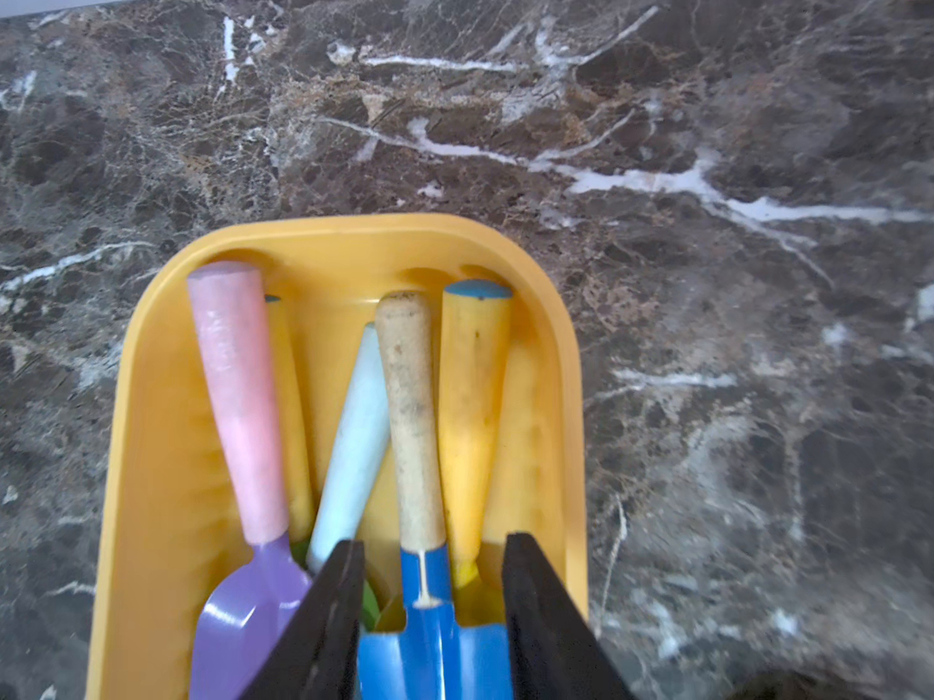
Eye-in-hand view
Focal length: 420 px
**Question:** After spinning the image a full circle, would the storage box @ 153,415 lie right or left of centre?
**Answer:** Left

**Question:** If the robot kept only the left half of the image, would the purple shovel @ 244,618 still be visible?
**Answer:** Yes

**Question:** If the purple shovel @ 244,618 were shoved straight toward the blue shovel @ 426,590, which way would it slide in the camera's view, right or left?
**Answer:** Right

